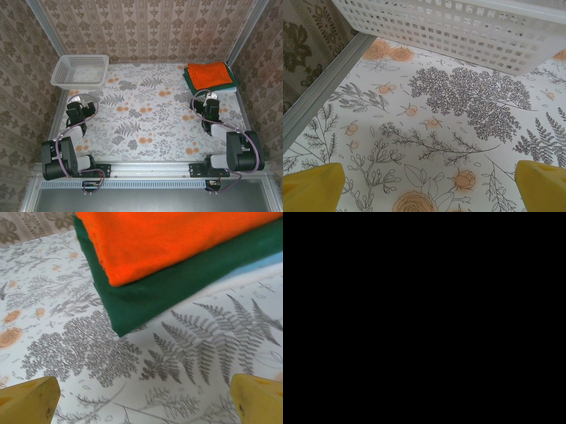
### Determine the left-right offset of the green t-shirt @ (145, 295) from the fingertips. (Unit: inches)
0.1 in to the right.

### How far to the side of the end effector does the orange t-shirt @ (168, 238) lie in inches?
1.0 in to the right.

